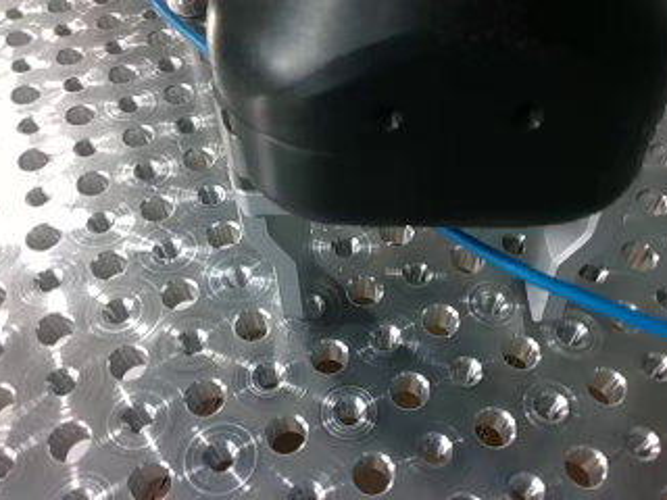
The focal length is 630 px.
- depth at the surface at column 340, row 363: 15.4 centimeters
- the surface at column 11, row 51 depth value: 21.2 centimeters
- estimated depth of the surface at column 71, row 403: 14.2 centimeters
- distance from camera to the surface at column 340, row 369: 15.3 centimeters
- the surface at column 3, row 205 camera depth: 17.5 centimeters
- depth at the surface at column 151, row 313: 15.5 centimeters
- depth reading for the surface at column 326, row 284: 15.8 centimeters
